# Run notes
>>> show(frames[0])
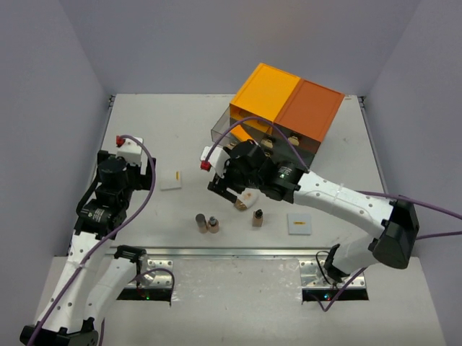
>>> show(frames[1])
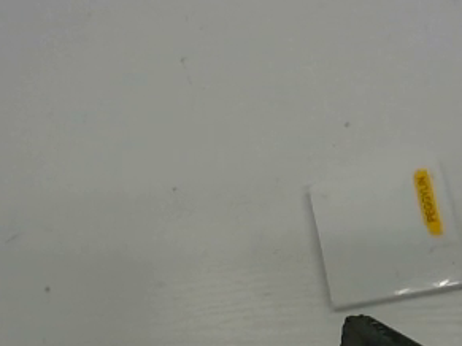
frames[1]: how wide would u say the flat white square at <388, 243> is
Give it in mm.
~80 mm
